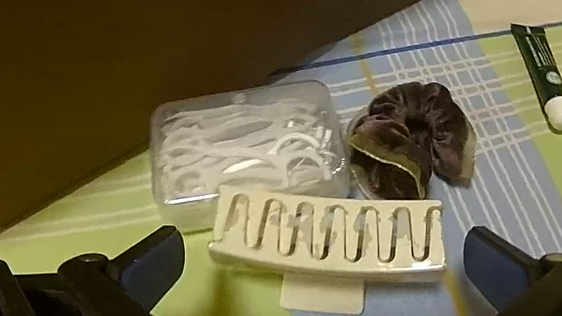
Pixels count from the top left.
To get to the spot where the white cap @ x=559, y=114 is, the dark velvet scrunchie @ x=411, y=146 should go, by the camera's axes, 4 inches right, 1 inch up and 2 inches forward.
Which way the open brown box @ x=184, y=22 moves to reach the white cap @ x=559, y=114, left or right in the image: right.
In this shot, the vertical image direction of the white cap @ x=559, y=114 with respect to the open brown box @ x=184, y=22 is down.
